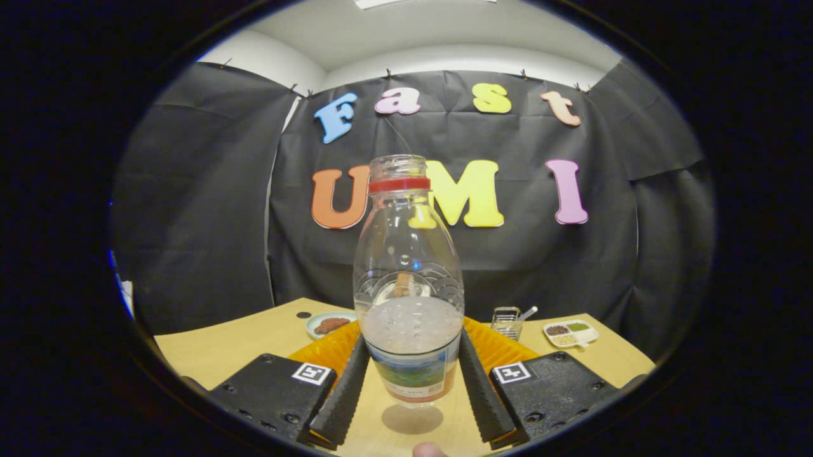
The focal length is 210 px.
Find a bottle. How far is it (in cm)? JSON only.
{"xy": [408, 275], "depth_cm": 9.1}
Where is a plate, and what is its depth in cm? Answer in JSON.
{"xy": [348, 315], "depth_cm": 64.3}
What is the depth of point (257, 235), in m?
0.904
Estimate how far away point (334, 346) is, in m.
0.095
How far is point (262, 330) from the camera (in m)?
0.472
